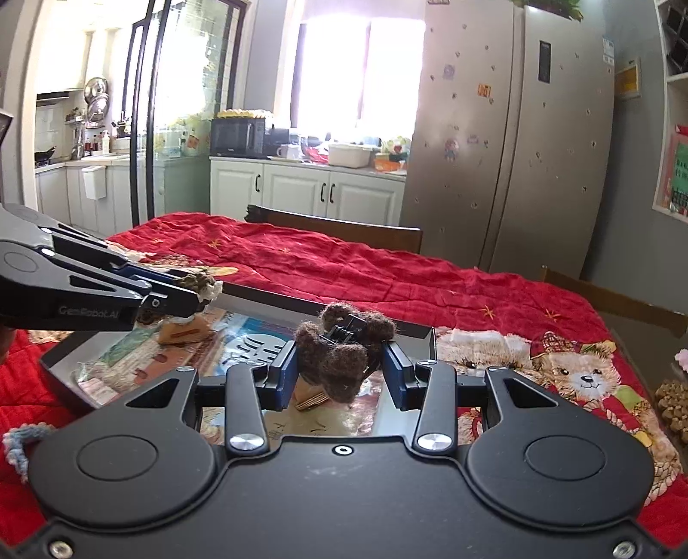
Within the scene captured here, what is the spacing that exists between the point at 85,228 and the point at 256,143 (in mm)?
2291

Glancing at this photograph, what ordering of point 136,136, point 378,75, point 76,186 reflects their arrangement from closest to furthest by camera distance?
point 136,136 → point 378,75 → point 76,186

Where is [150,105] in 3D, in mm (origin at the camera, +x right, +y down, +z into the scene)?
(-1126, -974, 1456)

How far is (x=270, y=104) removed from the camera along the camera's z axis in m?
2.148

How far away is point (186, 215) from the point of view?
67.1 centimetres

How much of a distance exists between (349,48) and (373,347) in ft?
7.936

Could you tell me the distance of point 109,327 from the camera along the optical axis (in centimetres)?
11.9

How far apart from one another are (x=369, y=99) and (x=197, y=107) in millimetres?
1235

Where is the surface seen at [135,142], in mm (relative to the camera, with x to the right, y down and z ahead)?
(-1209, -752, 1484)

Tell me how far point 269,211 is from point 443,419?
814 mm

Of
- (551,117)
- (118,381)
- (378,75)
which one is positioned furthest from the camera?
(378,75)

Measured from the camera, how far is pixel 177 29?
1.479m

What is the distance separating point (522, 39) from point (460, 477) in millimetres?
1555

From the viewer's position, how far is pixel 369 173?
1746 millimetres

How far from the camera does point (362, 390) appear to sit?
0.268 metres

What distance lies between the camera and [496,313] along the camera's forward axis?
0.425 m

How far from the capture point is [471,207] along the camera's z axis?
128.5cm

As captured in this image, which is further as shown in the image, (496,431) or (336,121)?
(336,121)

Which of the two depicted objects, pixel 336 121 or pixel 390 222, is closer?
pixel 390 222

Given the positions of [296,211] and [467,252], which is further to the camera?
[296,211]

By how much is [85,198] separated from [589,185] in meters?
3.940

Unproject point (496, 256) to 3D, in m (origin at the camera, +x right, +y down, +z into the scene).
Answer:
(0.690, -0.063, 1.310)

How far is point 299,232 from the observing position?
0.636m
